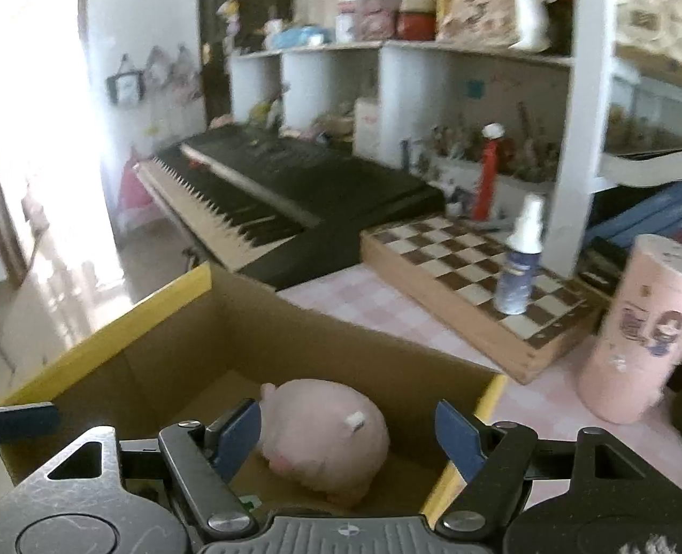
Input: From the camera, how far is the surface at [452, 33]? (Unit: inches) Leave out the unit.
Output: 17.3
Input: I want to know how far the surface at [661, 411] is from the camera. (Unit: inches) Leave out the unit.
Output: 11.6
Input: Kindly provide the distance between the surface at [567, 464] and the surface at [452, 33]. (Unit: inches) Leave out the unit.
Output: 20.7
Input: dist the surface at [598, 14] to the surface at [211, 181]? (Unit: inches) Leave out the unit.
Output: 30.2
Input: Distance of the surface at [65, 395] from the lens? (Unit: inches) Leave out the unit.
Output: 8.4
Input: How much distance separates the camera from the surface at [567, 464]? (Unit: inches) Leave out the unit.
Output: 2.9
Input: How long would a straight line from the surface at [65, 395] to the surface at [661, 411] be? (Unit: inches) Leave out the unit.
Output: 20.7
